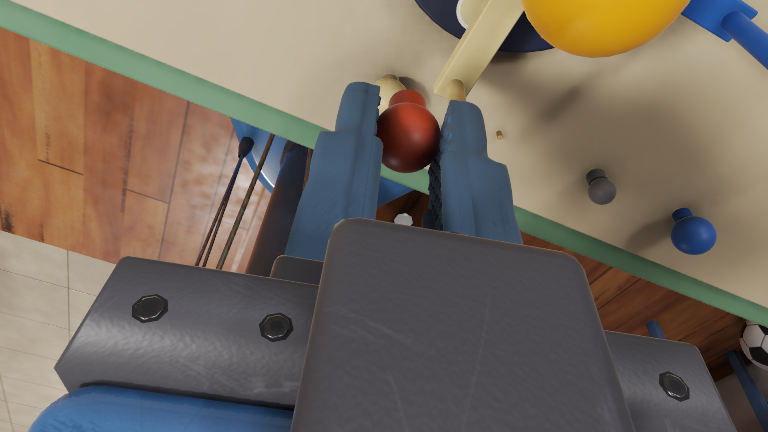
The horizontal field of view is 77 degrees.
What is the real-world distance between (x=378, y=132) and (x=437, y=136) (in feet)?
0.059

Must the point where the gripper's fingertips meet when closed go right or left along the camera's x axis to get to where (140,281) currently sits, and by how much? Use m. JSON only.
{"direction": "left", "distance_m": 0.043}

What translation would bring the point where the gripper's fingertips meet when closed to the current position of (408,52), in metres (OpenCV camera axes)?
(0.007, -0.068, 0.127)

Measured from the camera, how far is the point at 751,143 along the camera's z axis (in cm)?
31.2

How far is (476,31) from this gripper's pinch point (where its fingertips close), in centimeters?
8.9

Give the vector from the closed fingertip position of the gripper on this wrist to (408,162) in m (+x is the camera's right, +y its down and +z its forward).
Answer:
(0.000, 0.012, -0.011)

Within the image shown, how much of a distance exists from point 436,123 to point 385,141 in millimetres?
17

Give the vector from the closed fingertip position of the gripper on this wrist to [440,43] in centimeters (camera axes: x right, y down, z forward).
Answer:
(2.5, -7.2, 12.2)

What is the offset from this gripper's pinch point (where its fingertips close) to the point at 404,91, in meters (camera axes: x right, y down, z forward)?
(0.000, -0.013, 0.004)

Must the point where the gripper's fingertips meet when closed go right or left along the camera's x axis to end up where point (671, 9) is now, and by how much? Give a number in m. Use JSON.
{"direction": "right", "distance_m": 0.070}

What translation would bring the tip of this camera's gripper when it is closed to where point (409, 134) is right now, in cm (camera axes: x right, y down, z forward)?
(0.0, 0.4, -1.5)

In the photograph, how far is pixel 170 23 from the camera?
0.278m

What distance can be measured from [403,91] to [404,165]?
0.030 metres

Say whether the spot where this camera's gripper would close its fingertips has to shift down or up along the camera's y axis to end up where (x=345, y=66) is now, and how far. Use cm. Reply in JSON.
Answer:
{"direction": "up", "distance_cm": 6.3}

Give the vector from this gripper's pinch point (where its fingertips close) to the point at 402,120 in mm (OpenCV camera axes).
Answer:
(-2, 0, -15)

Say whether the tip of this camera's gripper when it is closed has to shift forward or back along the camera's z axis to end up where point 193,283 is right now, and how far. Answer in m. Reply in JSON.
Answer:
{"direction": "back", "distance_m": 0.084}

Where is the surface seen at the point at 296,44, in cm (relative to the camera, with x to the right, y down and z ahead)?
(-5.2, -10.1, 28.3)

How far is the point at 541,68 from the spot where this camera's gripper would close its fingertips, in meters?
0.166

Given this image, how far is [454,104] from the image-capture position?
14.4 cm

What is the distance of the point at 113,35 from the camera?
0.286 metres
